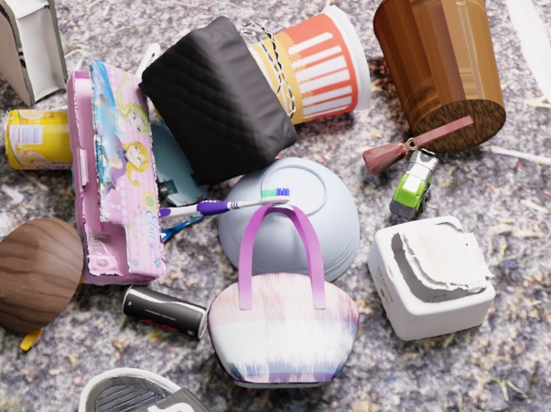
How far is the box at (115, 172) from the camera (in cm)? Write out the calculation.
Opposite edges: (100, 61), (124, 284)
True size ≈ 22.8 cm
Size in the image = √((124 - 100)² + (284 - 61)²) = 224 px
Focal length ≈ 840 px
Depth = focal length × true size / size in the image = 840 × 22.8 / 224 = 85.5 cm
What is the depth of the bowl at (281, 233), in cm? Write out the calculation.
Opposite edges: (218, 220), (359, 220)
True size ≈ 14.5 cm
Size in the image = 359 - 218 = 141 px
Depth = focal length × true size / size in the image = 840 × 14.5 / 141 = 86.4 cm
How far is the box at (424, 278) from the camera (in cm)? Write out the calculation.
Opposite edges: (417, 220), (445, 334)
True size ≈ 11.4 cm
Size in the image = √((445 - 417)² + (334 - 220)²) = 117 px
Depth = focal length × true size / size in the image = 840 × 11.4 / 117 = 81.8 cm
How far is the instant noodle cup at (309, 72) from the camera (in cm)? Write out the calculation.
Opposite edges: (295, 24), (338, 114)
True size ≈ 11.4 cm
Size in the image = √((338 - 295)² + (114 - 24)²) = 100 px
Depth = focal length × true size / size in the image = 840 × 11.4 / 100 = 95.8 cm
